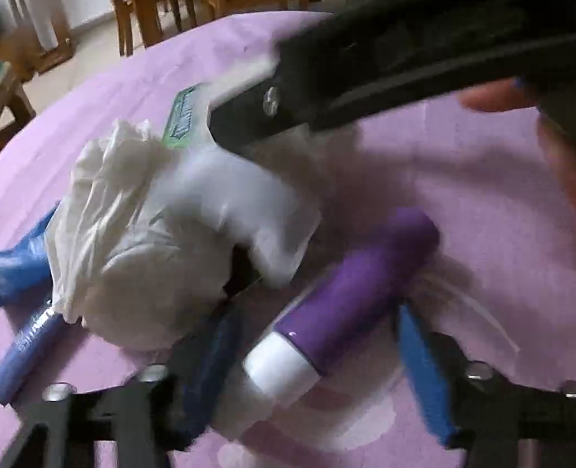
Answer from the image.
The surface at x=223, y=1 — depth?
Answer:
123 centimeters.
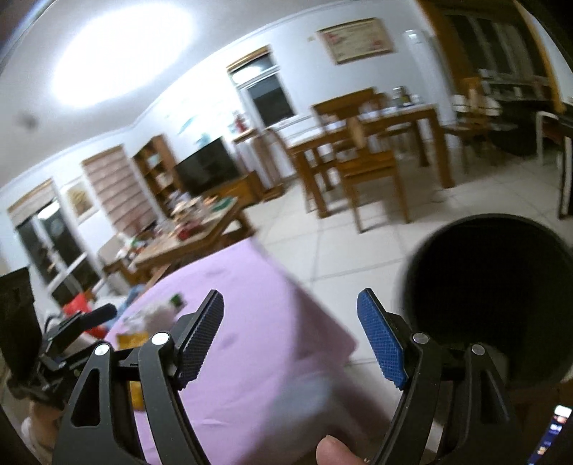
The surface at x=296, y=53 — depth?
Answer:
267 centimeters.
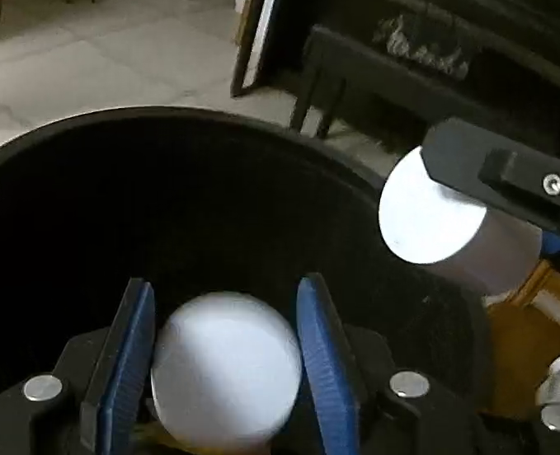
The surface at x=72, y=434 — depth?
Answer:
8 centimeters.
